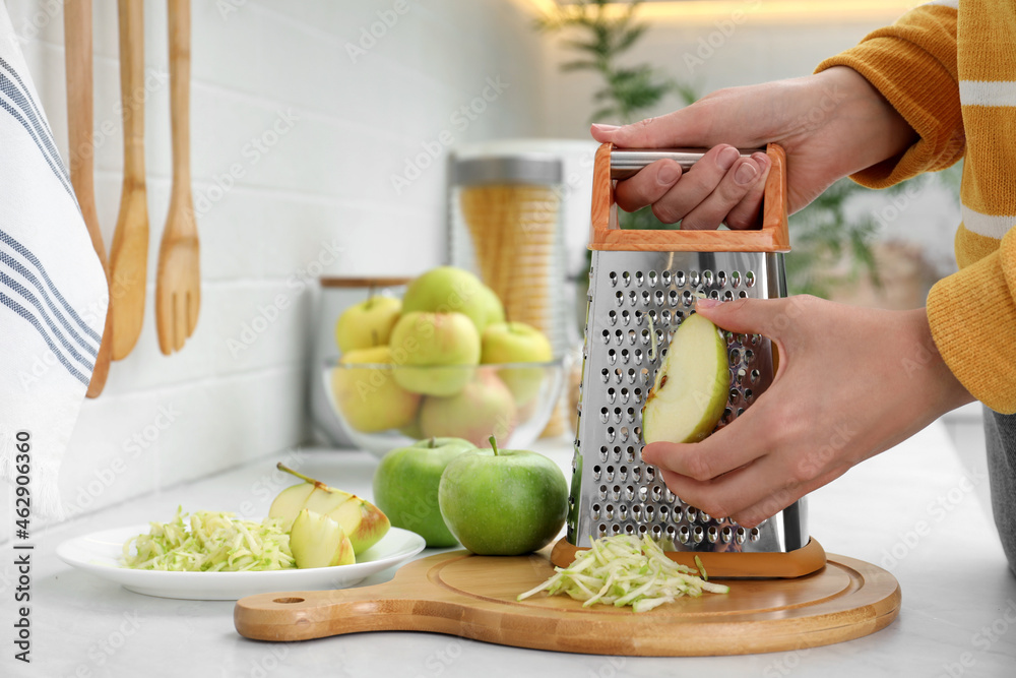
depth of the spot at pixel (x=360, y=236) (centimeters) = 155
spatial distance the glass fruit bowl at (x=444, y=403) to the white plate at (x=228, y=584) (centimeters) = 42
depth of the glass fruit bowl (centimeters) = 124
